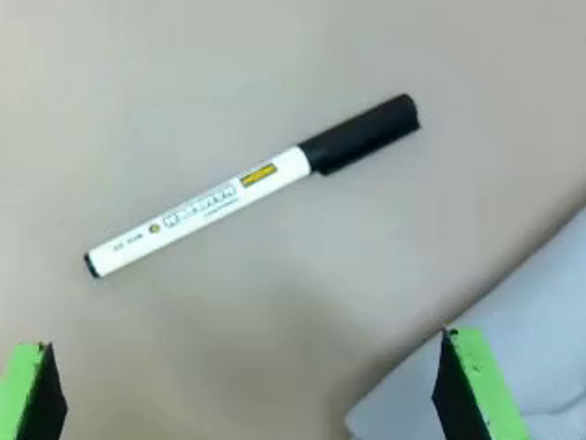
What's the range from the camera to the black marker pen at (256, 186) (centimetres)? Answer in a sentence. Seen from the camera, the black marker pen at (256, 186) lies at a depth of 24.9 centimetres.
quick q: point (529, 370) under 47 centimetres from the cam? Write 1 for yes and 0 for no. 1
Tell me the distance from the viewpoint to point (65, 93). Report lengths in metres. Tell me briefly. Along the camera's viewing axis, point (65, 93) is 0.238 metres out.
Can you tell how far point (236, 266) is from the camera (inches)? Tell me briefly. The z-distance from the camera to point (236, 266) is 9.9 inches.
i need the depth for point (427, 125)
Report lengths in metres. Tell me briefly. The camera sees point (427, 125) at a depth of 0.273 metres.
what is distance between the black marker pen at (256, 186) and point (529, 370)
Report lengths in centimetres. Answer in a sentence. The distance separating the black marker pen at (256, 186) and point (529, 370) is roughly 11.9 centimetres.
